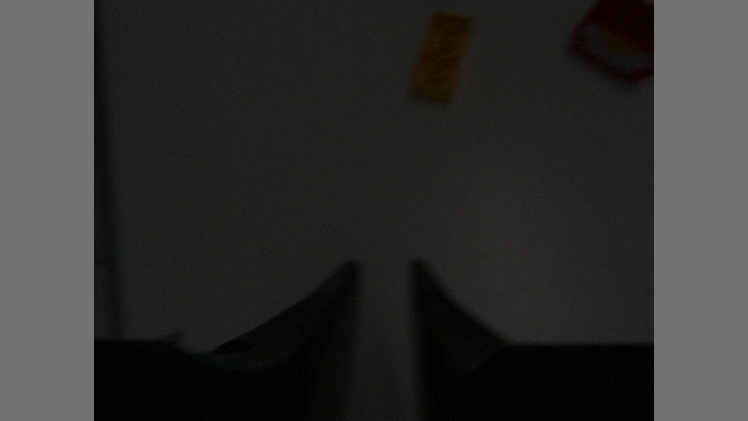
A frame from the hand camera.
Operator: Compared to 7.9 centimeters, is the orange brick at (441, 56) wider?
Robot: no
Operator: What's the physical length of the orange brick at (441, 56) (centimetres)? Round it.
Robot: roughly 7 centimeters
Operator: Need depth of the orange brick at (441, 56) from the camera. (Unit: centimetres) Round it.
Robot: roughly 33 centimeters
